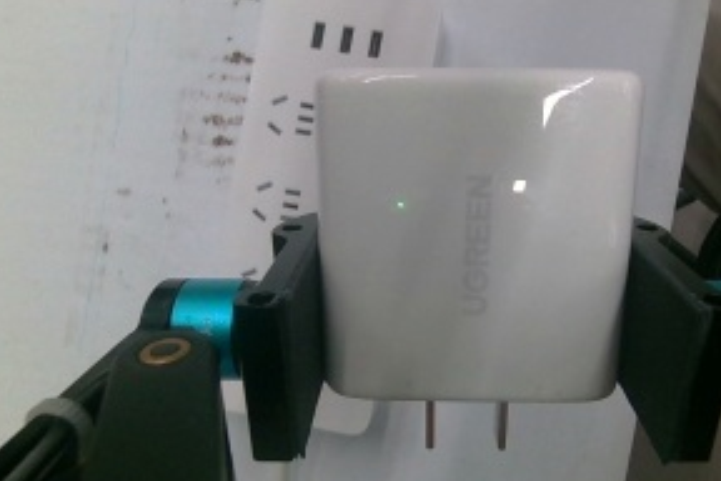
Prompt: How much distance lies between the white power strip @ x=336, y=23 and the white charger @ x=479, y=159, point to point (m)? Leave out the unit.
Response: 0.201

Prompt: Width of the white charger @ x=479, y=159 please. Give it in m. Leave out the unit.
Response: 0.050

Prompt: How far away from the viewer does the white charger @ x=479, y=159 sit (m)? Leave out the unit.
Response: 0.083

